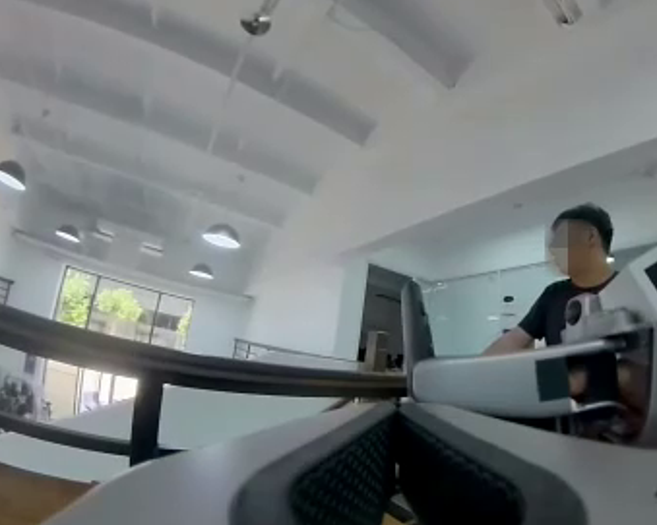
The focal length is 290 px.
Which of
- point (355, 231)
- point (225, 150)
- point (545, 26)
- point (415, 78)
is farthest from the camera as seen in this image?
point (225, 150)

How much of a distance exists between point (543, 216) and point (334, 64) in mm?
2898

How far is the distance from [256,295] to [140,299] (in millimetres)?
2408

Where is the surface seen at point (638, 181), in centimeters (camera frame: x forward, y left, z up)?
(210.0, -341.2, 95.5)

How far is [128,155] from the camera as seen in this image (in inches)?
171.75

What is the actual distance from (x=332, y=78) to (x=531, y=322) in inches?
121.34

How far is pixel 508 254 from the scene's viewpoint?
331.8 cm

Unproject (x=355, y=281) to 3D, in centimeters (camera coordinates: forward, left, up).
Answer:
(375.1, -34.4, -25.1)

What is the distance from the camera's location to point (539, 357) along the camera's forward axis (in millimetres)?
104

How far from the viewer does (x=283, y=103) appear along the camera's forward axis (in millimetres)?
3115

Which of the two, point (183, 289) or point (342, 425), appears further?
point (183, 289)

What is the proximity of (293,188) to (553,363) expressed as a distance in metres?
4.624

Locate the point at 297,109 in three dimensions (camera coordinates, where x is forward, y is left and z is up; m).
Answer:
(3.177, 0.398, 1.744)

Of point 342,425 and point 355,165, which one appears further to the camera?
point 355,165

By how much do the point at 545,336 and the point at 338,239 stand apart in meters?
2.828

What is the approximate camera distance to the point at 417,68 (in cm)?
223.6

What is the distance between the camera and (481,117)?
1947mm

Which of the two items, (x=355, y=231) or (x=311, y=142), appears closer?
(x=355, y=231)

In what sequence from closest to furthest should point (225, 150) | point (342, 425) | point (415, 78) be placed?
point (342, 425), point (415, 78), point (225, 150)

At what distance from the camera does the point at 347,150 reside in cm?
381.5

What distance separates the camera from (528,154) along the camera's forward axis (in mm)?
1517

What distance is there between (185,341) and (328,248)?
4100mm

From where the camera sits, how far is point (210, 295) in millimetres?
6204
